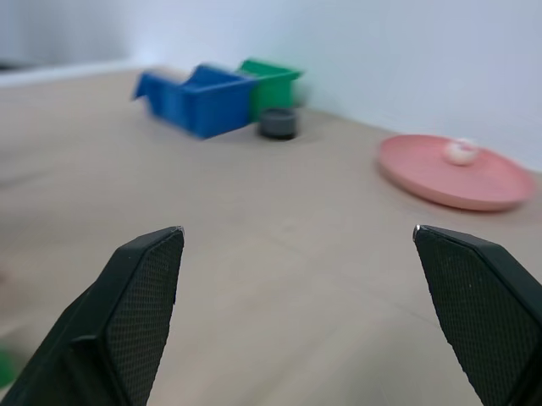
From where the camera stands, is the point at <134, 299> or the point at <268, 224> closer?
The point at <134, 299>.
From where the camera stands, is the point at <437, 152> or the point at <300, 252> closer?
The point at <300, 252>.
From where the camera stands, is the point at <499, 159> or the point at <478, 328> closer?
The point at <478, 328>.
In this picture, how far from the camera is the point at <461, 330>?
Approx. 78 mm.
